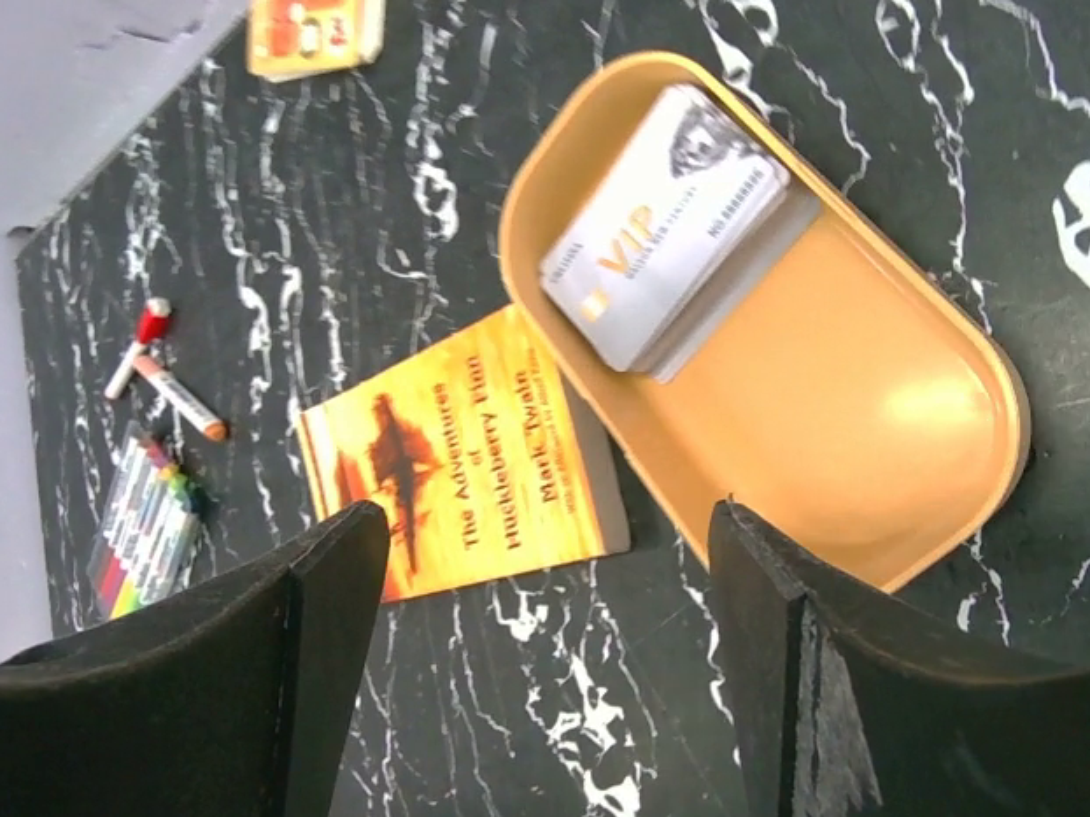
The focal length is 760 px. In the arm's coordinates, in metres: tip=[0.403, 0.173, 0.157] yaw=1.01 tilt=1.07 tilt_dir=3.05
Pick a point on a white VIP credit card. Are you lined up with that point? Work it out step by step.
White VIP credit card: at (693, 184)
Where the gripper would land, going straight down: (805, 489)
Gap right in the image ≈ -0.027 m
Gap up in the image ≈ 0.101 m
Image right, in the arm's axes = (cos(yaw), sin(yaw)) = (cos(1.01), sin(1.01)) = (0.532, 0.847)
Image up, in the arm's axes = (-sin(yaw), cos(yaw)) = (-0.847, 0.532)
Move = gap right × image right + gap up × image up = -0.027 × (0.532, 0.847) + 0.101 × (-0.847, 0.532) = (-0.100, 0.031) m
New position = tip + move = (0.403, 0.173) + (-0.100, 0.031) = (0.303, 0.204) m
Length of the move = √((-0.100)² + 0.031²) = 0.105 m
Lined up (within 0.02 m)? 0.105 ≥ 0.02, so no
